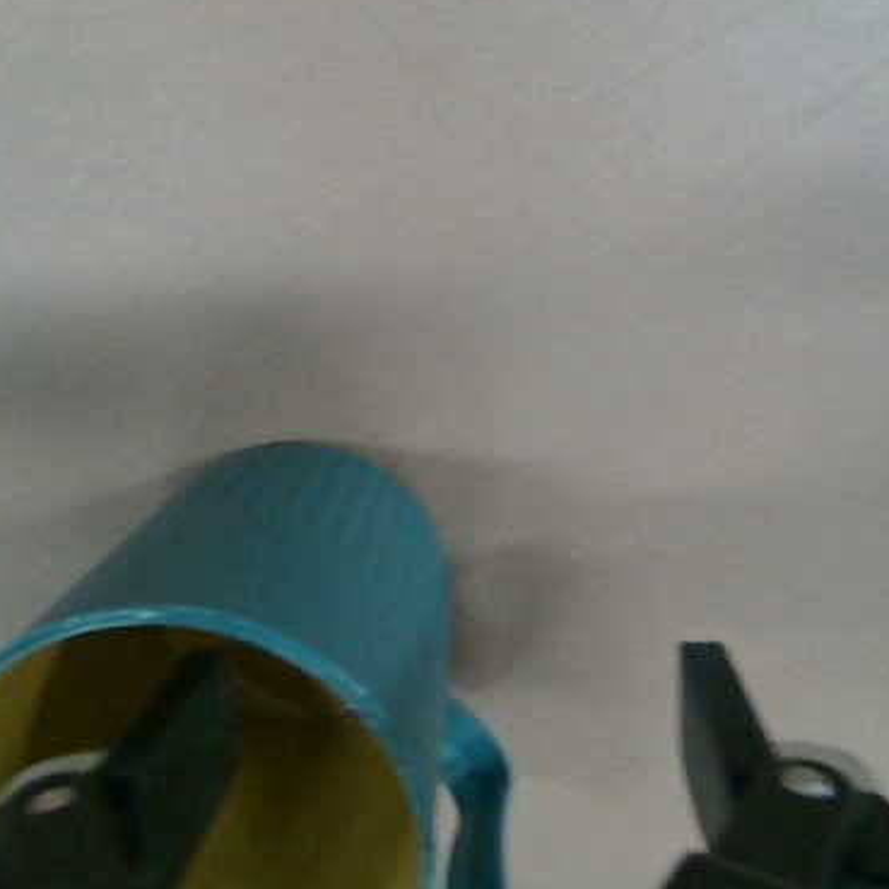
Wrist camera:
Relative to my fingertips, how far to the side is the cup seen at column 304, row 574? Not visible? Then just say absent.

2.6 centimetres left.

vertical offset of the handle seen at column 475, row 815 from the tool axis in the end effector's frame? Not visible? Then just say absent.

Estimate: 6.7 centimetres down.

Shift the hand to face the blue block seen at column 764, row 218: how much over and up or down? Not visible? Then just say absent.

absent

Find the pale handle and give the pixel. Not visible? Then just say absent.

absent

